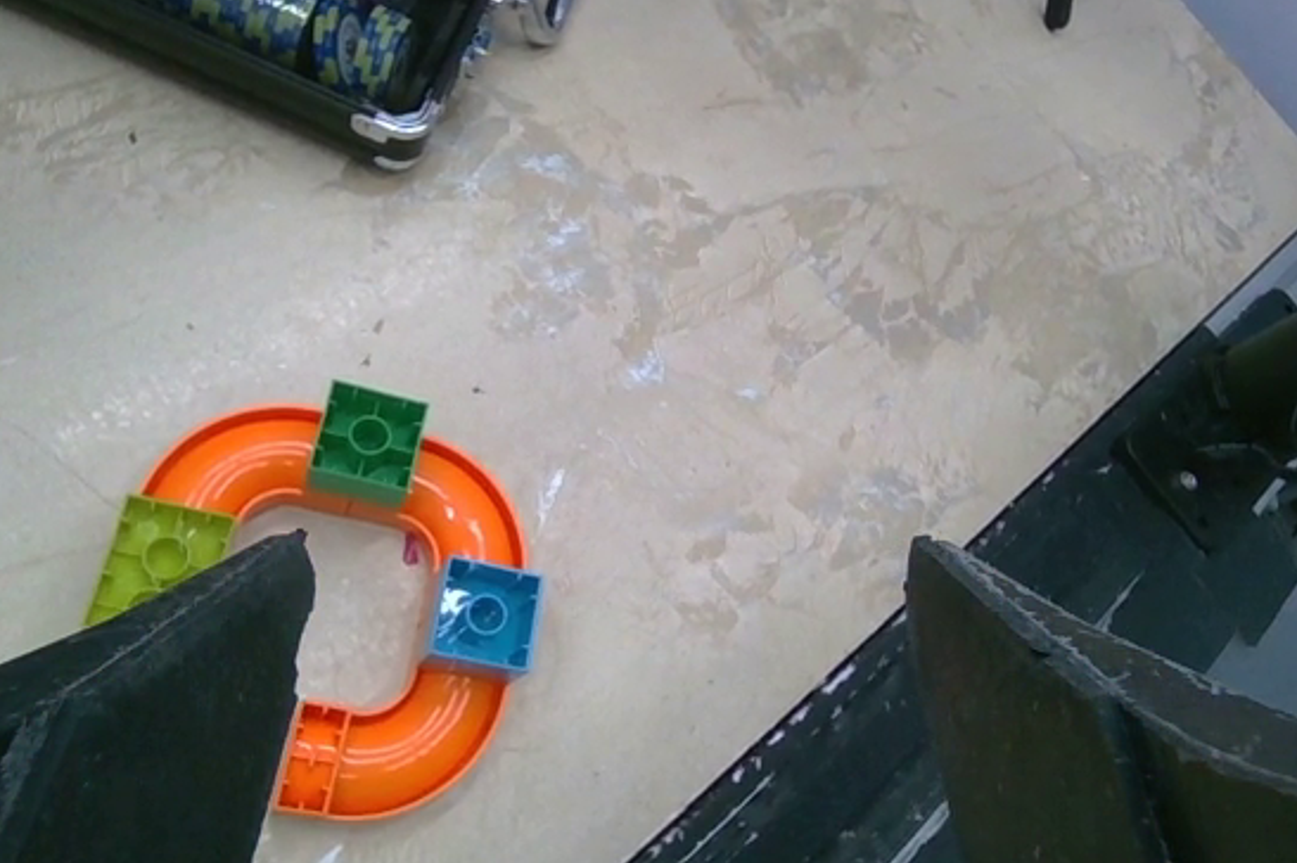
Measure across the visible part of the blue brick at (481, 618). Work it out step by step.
Physical size ≈ 3.2 cm
Edge pixels: (437, 610), (535, 628)
Apparent size = √((535 − 437)² + (628 − 610)²) = 100 px
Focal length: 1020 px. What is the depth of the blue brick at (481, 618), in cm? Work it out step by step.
Distance from the camera = focal length × physical size ÷ apparent size = 1020 × 3.2 ÷ 100 = 32.6 cm
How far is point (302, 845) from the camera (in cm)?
30.4
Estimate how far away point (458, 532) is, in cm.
35.0
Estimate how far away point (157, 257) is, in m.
0.362
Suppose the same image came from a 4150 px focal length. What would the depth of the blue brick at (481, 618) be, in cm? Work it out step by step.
Distance from the camera = focal length × physical size ÷ apparent size = 4150 × 3.2 ÷ 100 = 132.8 cm
